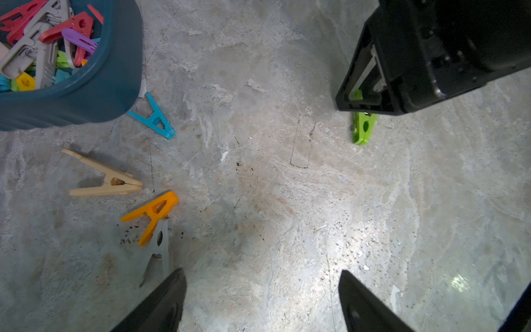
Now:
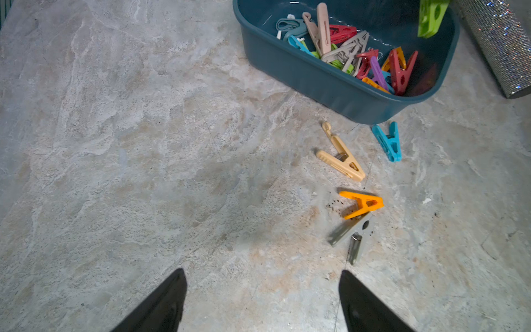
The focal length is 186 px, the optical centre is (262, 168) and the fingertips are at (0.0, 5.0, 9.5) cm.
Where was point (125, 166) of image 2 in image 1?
out of view
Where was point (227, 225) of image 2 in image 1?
out of view
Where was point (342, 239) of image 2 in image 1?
[149, 270]
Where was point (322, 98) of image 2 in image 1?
[44, 122]
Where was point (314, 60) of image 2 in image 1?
out of view
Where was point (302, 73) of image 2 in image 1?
out of view
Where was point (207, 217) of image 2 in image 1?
out of view
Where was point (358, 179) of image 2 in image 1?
[138, 189]
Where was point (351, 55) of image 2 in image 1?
[38, 43]
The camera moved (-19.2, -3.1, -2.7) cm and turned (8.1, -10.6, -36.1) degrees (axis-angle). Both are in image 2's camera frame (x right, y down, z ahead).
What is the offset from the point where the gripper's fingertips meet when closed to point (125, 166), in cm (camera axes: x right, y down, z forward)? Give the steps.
In image 1: out of view, so can't triangulate
Depth by eye ≈ 22.2 cm
Right of the camera = (x − centre x) × depth / focal length = (125 − 262) × 22.2 / 186 = -16.4 cm
Down from the camera = (y − centre y) × depth / focal length = (166 − 168) × 22.2 / 186 = -0.2 cm
Offset = (right, down, depth) − fingertips = (-16.4, -0.2, 22.2) − (0.0, 5.0, 9.5) = (-16.4, -5.2, 12.7) cm
Between the fingers? no
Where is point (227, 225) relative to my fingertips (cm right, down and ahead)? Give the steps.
In image 1: out of view, so can't triangulate
Depth by eye ≈ 20.5 cm
Right of the camera ≈ -3.8 cm
Down from the camera ≈ 5.8 cm
Offset = (right, down, depth) − fingertips = (-3.8, 5.8, 20.5) − (0.0, 5.0, 9.5) = (-3.8, 0.8, 11.0) cm
Between the fingers? no
